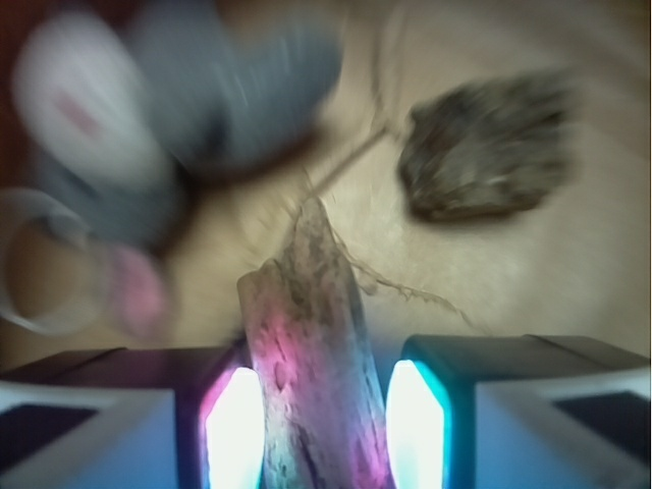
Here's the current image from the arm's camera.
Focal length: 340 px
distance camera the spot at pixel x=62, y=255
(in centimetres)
Maybe 10.0 centimetres.

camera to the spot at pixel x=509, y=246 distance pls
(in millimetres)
Approximately 84 millimetres.

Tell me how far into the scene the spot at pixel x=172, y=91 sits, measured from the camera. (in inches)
Its depth is about 2.4 inches.

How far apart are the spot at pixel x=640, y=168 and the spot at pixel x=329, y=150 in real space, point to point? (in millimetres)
Approximately 82 millimetres.

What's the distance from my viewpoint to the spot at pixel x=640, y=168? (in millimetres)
Depth: 78 millimetres.

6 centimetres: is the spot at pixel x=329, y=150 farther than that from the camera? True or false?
True

